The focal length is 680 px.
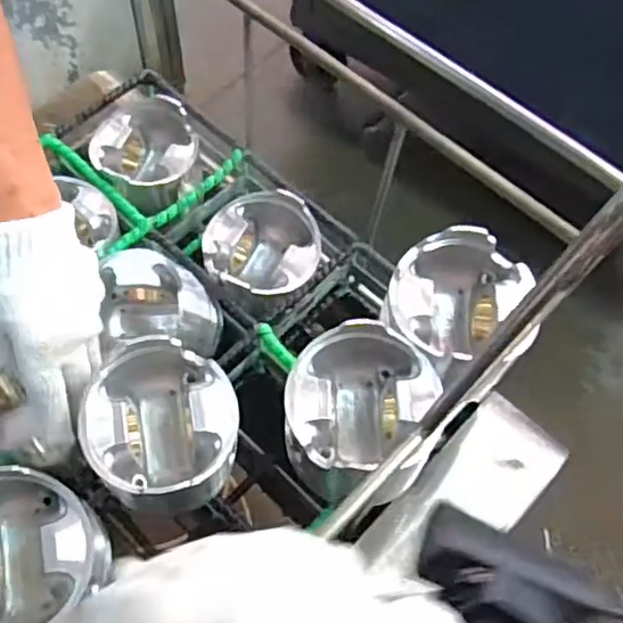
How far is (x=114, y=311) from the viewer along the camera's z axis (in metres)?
0.615

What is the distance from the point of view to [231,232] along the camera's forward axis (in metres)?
0.653

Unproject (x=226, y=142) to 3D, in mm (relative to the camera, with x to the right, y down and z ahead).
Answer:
(-92, -177, 708)

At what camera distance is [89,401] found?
18.34 inches

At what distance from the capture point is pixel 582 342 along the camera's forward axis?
150.2cm

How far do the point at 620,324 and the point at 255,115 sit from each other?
97.6cm

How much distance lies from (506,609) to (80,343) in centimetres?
33.8

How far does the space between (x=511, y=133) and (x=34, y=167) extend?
49.96 inches

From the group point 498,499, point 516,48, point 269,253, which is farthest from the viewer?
point 516,48

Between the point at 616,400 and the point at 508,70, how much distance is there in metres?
0.717

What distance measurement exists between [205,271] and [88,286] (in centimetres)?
16.1

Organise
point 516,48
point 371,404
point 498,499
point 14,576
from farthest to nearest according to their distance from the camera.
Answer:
1. point 516,48
2. point 498,499
3. point 371,404
4. point 14,576

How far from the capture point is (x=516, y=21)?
134.8cm

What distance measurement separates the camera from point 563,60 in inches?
52.57

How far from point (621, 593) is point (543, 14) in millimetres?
1057

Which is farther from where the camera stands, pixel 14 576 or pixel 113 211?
pixel 113 211

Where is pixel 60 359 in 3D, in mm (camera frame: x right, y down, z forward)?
(-181, 34, 470)

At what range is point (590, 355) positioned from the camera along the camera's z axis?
1499 mm

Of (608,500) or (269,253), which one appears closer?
(269,253)

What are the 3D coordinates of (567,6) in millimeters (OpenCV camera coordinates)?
(449, -543, 1270)

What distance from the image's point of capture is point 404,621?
0.260m

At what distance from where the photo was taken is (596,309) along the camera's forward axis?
149.0 centimetres

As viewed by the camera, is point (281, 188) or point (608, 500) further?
point (608, 500)
